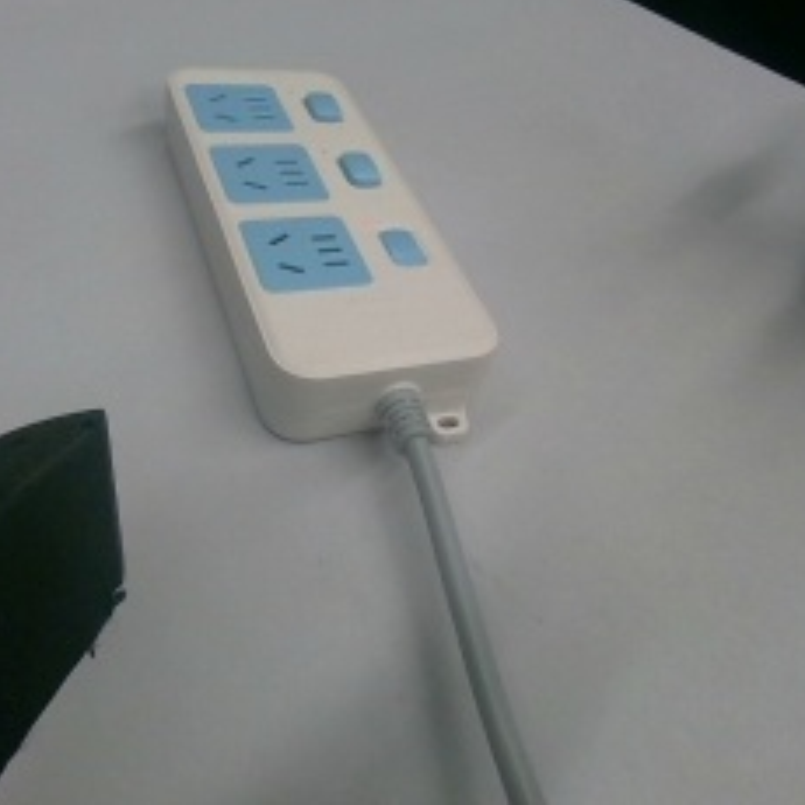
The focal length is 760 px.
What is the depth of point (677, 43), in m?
0.51
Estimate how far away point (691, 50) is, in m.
0.51
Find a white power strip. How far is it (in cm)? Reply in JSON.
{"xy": [358, 316], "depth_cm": 21.9}
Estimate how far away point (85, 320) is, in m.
0.23
